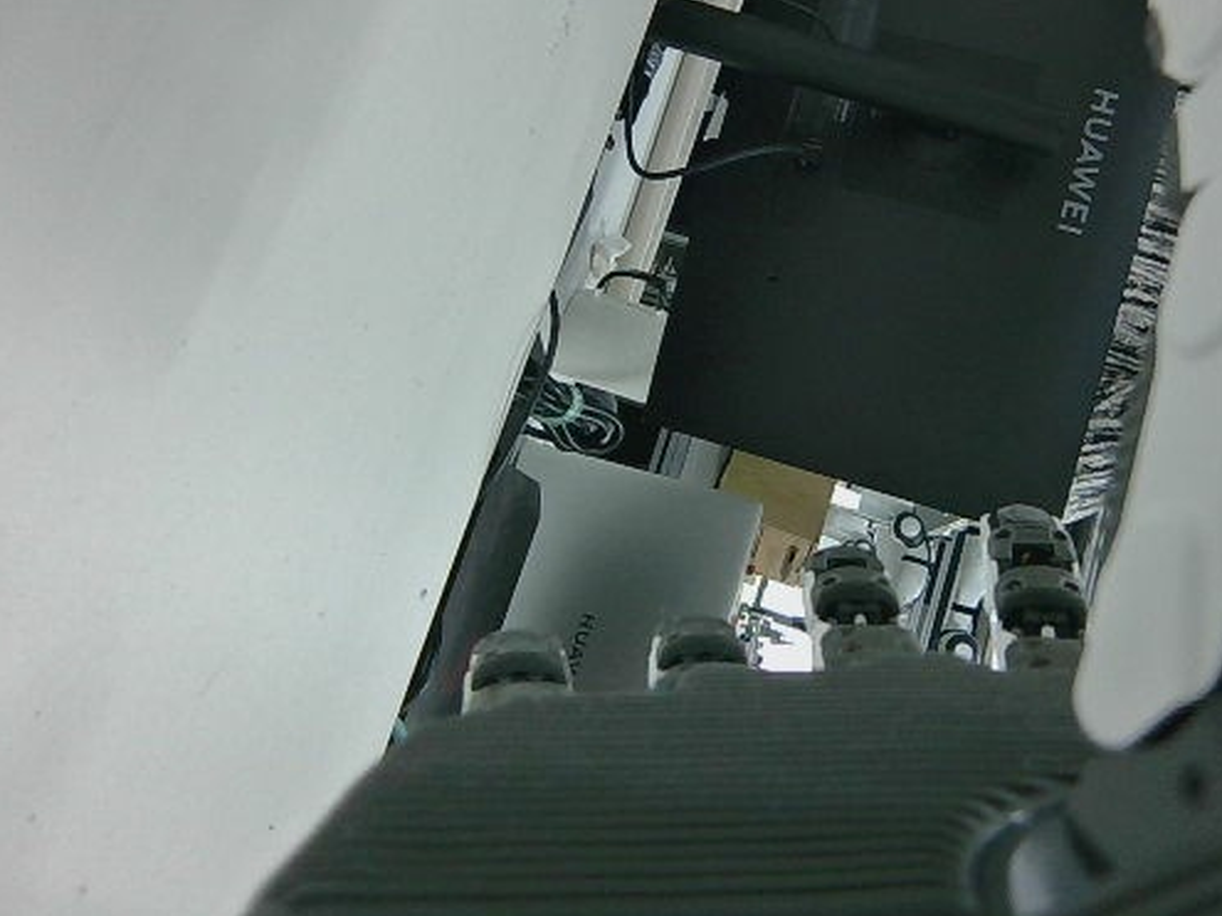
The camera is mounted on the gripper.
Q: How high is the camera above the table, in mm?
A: ~162 mm.
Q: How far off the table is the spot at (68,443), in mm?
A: ~0 mm.
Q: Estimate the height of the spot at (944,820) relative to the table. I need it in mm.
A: ~179 mm.
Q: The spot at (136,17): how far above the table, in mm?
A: ~0 mm.
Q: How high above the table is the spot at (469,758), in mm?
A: ~142 mm.
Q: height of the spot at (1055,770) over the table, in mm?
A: ~187 mm.
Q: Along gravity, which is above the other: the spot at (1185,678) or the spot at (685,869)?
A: The spot at (1185,678).
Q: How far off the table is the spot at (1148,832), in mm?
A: ~190 mm.
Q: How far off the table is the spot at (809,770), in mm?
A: ~168 mm.
